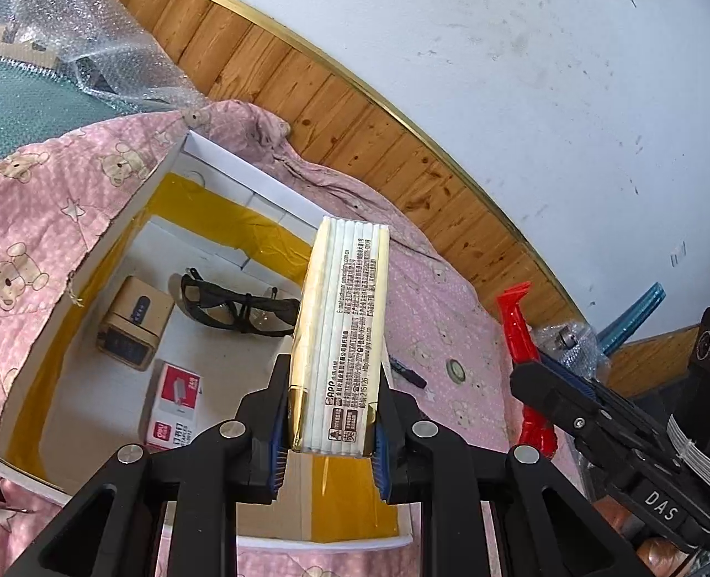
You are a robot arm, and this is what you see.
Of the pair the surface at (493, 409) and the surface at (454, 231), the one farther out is the surface at (454, 231).
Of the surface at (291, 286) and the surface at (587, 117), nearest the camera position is the surface at (291, 286).
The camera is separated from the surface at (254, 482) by 6.4 centimetres.
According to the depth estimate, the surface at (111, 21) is 33.2 centimetres from the camera.
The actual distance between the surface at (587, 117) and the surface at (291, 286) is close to 76.3 centimetres.
